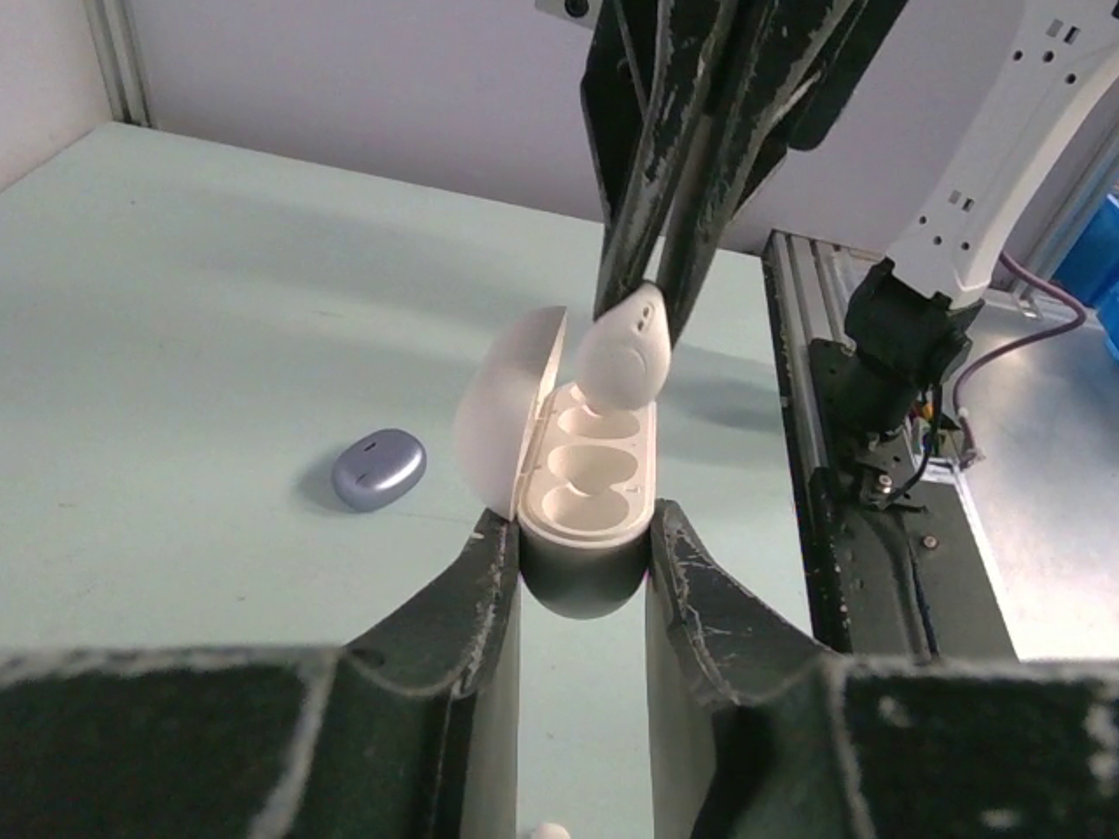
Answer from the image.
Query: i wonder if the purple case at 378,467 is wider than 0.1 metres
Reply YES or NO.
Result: NO
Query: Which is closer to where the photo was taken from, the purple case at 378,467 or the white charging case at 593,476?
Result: The white charging case
